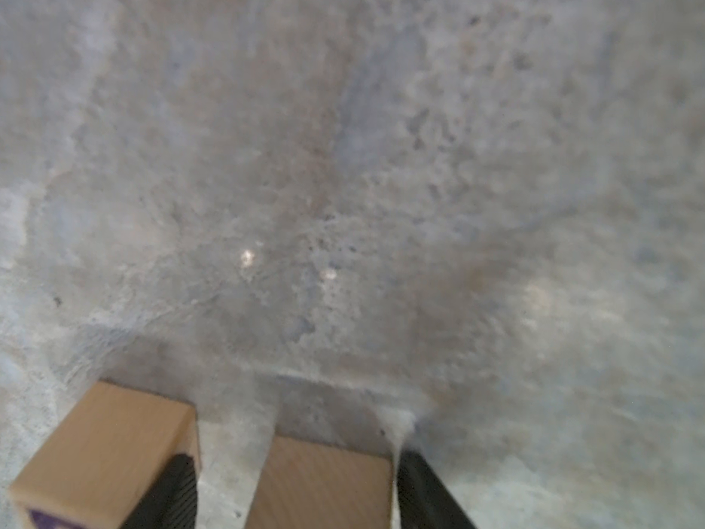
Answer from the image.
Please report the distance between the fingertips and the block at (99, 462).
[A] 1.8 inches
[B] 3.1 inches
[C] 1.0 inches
[A]
